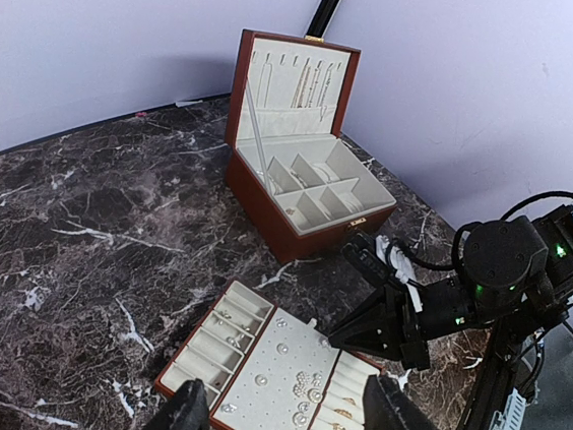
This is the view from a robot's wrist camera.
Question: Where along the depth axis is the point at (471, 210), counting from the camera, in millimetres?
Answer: 739

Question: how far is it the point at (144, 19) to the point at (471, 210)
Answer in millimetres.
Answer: 775

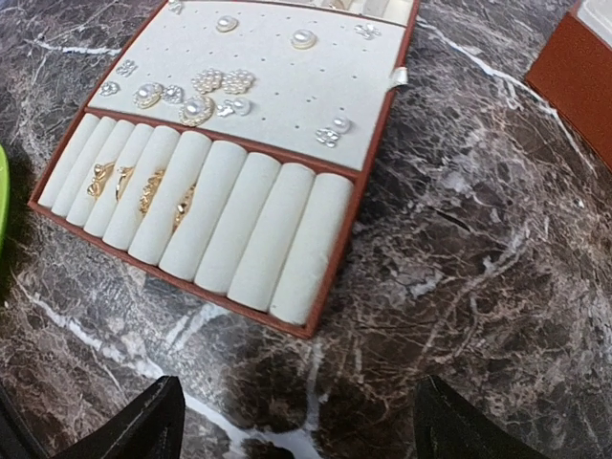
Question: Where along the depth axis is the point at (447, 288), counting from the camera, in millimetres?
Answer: 125

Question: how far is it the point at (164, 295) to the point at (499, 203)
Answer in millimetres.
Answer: 158

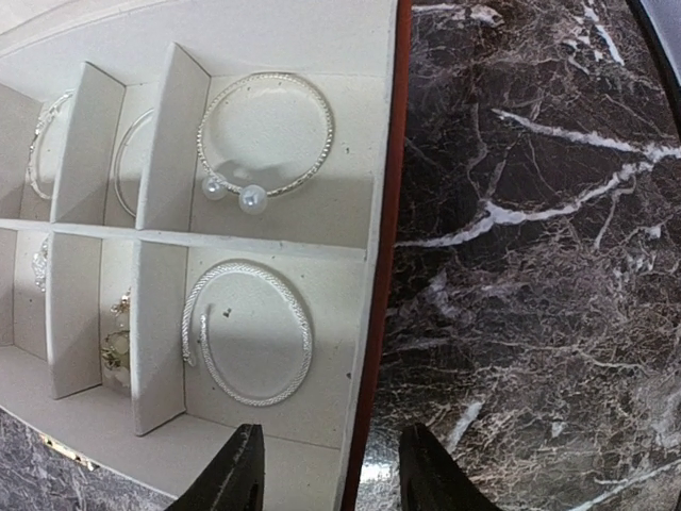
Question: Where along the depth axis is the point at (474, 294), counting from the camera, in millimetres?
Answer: 142

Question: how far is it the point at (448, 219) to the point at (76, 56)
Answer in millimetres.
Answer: 189

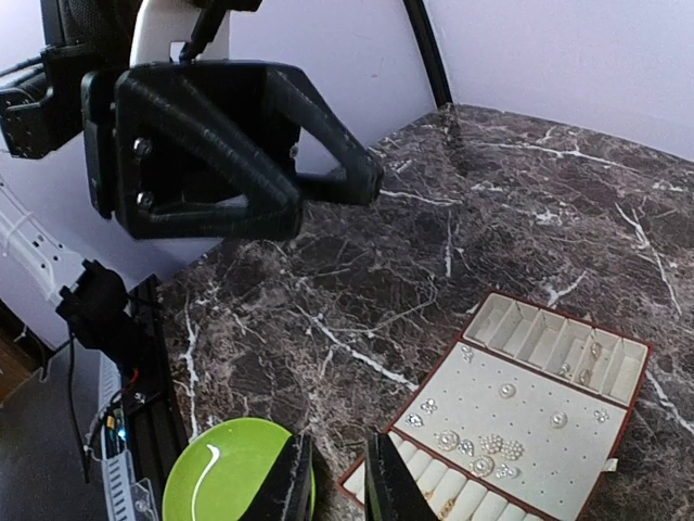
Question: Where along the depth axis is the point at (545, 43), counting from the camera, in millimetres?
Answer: 477

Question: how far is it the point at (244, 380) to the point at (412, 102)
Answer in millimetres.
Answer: 670

